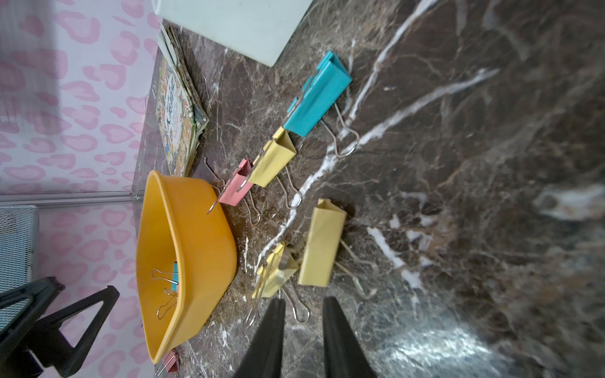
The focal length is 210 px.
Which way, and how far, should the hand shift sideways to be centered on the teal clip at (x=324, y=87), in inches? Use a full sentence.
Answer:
Measured sideways from the fingers, the position of the teal clip at (x=324, y=87) is 0.6 inches right.
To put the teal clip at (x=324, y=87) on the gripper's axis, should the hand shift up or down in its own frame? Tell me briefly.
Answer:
Shift up.
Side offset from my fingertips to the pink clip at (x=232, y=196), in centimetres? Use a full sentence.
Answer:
Laterally, the pink clip at (x=232, y=196) lies away from the gripper tips by 7.4 centimetres left.
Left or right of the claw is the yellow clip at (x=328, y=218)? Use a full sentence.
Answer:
With the gripper as reference, the yellow clip at (x=328, y=218) sits to the right.
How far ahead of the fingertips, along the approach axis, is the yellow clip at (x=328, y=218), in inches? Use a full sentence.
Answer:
For the fingertips to be even with the yellow clip at (x=328, y=218), the arm must advance 2.0 inches.
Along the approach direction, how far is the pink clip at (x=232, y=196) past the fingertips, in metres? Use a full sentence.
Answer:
Moving straight along its axis, the tool tip reaches the level of the pink clip at (x=232, y=196) after 0.135 metres.
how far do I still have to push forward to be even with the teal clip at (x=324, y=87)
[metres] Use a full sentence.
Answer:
The along-axis distance from the fingertips to the teal clip at (x=324, y=87) works out to 0.085 metres.
